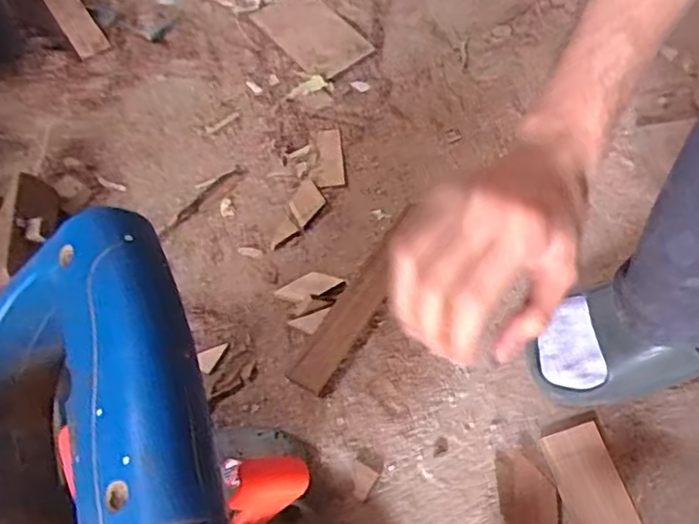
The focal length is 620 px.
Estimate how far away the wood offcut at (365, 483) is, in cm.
52.5
